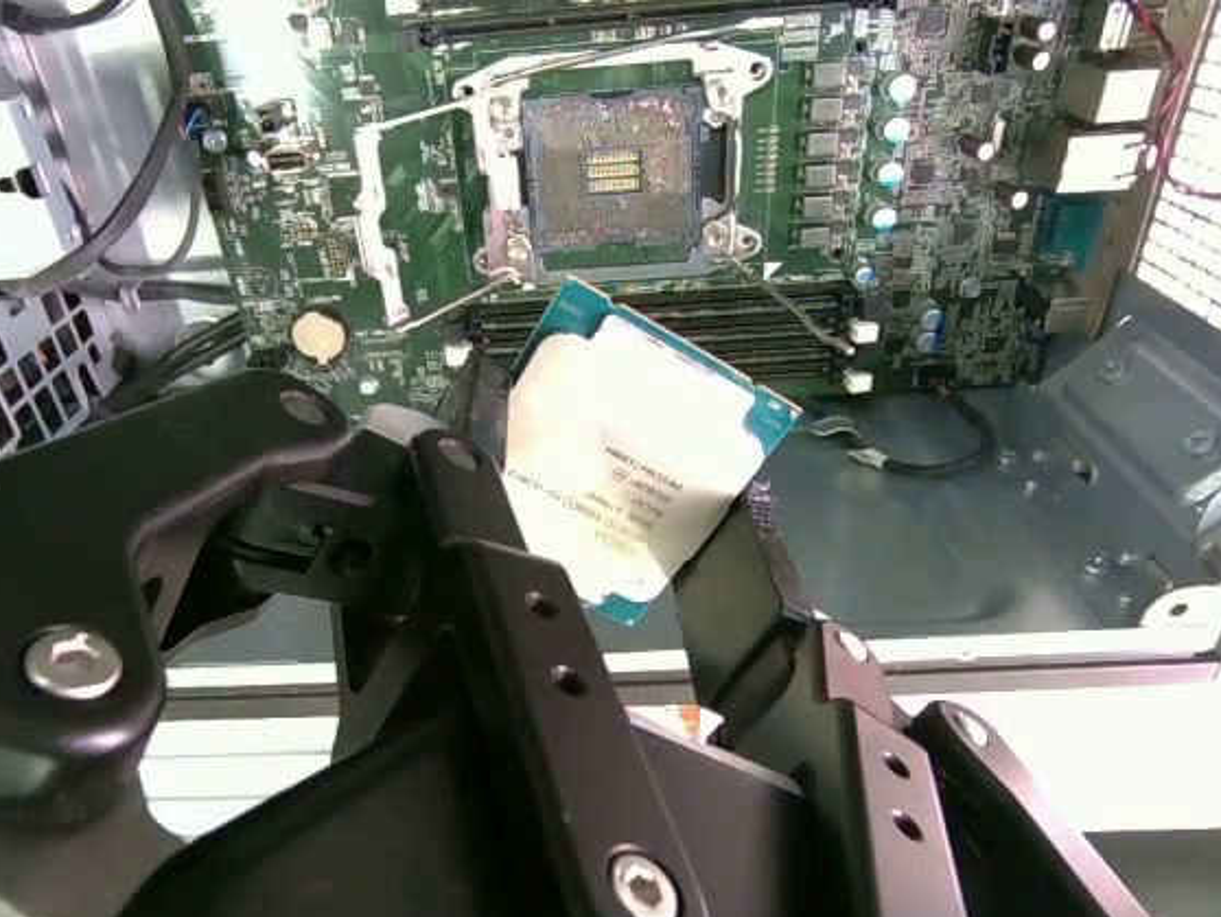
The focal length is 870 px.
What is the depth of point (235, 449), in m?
0.091
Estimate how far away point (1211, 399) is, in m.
0.229
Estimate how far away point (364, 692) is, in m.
0.103
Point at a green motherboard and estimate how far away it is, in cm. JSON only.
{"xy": [419, 163], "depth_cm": 29.5}
